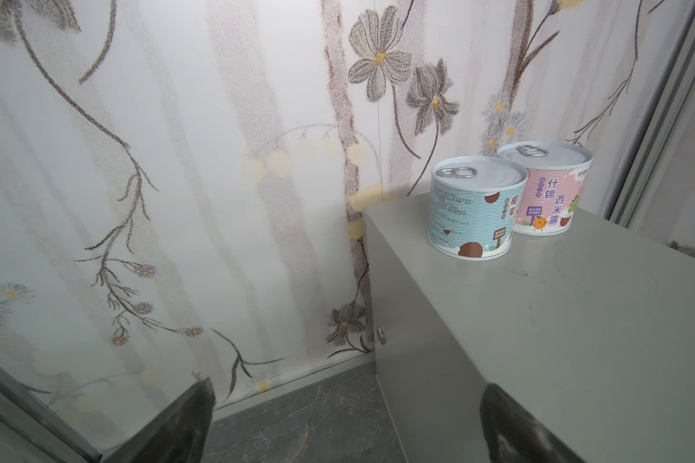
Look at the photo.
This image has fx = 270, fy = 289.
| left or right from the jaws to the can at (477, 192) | Right. |
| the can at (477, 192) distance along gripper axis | 13.6 cm. |
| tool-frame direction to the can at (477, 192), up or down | Up. |
